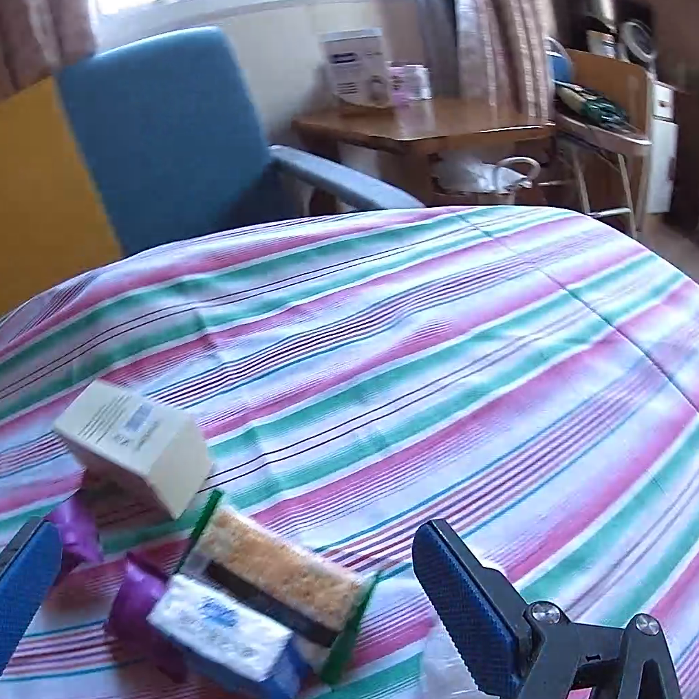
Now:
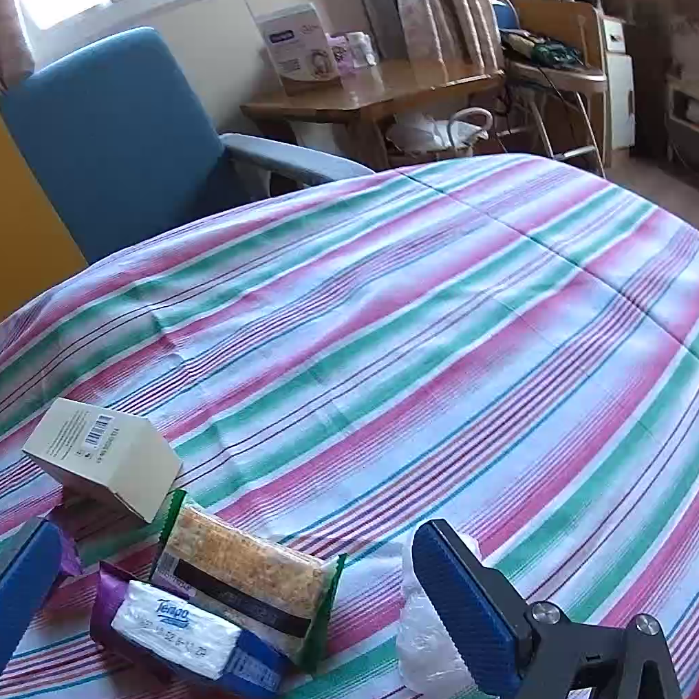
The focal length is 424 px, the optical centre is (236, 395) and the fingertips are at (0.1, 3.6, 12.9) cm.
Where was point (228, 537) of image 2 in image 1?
[266, 542]
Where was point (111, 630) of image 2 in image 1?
[143, 623]
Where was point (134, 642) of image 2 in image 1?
[172, 638]
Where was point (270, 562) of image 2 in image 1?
[306, 571]
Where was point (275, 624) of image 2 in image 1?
[304, 632]
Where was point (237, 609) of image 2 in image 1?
[267, 615]
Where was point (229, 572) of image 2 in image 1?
[262, 577]
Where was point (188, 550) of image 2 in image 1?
[221, 551]
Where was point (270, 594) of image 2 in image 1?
[302, 602]
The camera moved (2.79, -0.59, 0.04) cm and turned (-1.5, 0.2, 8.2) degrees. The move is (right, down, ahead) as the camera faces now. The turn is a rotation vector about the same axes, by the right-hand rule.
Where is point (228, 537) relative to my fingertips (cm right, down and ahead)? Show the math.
Same point in image 1: (266, 542)
Lens distortion: small
With the camera's turn undone = (266, 542) rotated by (1.5, -0.2, -8.2) degrees = (284, 524)
Shift in x = 284 - 228 = 56 px
Pixels from centre = 284 - 236 = 48 px
Depth = (focal length · move right - pixels from centre · move ahead) / shift = (424 · 2.79 - 48 · 0.04) / 56 = (1182.96 - 1.92) / 56 = 1181.04 / 56 = 21.1 cm
Right of the camera ≈ -0.4 cm
Down from the camera ≈ 7.4 cm
From the fingertips = (right, down, depth) - fingertips = (-0.4, 7.4, 21.1) - (0.1, 3.6, 12.9) = (-0.5, 3.8, 8.2) cm
Would closing now pinch that exact spot? no
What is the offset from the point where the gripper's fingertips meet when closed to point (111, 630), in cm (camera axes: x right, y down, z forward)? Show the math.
Same point in image 1: (143, 623)
Lens distortion: too large to triangulate
Estimated depth ≈ 18.4 cm
Right of the camera ≈ -6.3 cm
Down from the camera ≈ 11.9 cm
From the fingertips = (right, down, depth) - fingertips = (-6.3, 11.9, 18.4) - (0.1, 3.6, 12.9) = (-6.4, 8.3, 5.5) cm
Would closing now pinch that exact spot? no
